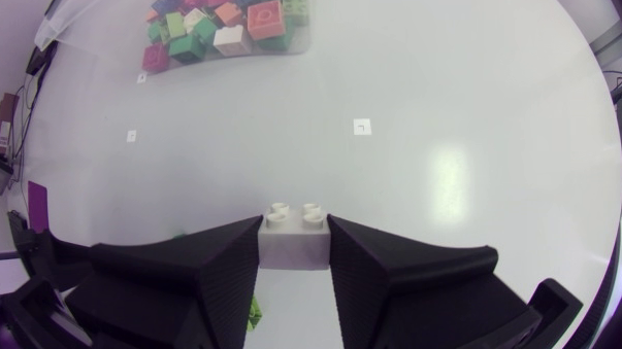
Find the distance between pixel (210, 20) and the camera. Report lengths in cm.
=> Somewhere near 16.9 centimetres.
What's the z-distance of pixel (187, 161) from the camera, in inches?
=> About 8.9 inches from the camera.
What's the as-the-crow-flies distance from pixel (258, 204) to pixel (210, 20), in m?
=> It comes to 0.183 metres.
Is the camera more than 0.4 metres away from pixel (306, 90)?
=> No
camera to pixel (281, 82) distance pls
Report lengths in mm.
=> I'd estimate 219 millimetres.
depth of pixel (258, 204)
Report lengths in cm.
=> Roughly 21.5 centimetres from the viewpoint.
